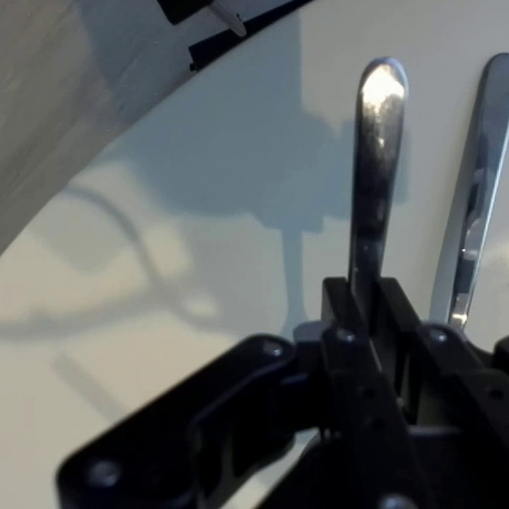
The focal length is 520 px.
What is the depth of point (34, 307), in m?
0.270
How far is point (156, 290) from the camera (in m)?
0.255
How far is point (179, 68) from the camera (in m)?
1.005
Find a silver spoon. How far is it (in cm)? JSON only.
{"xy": [378, 142], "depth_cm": 14.9}
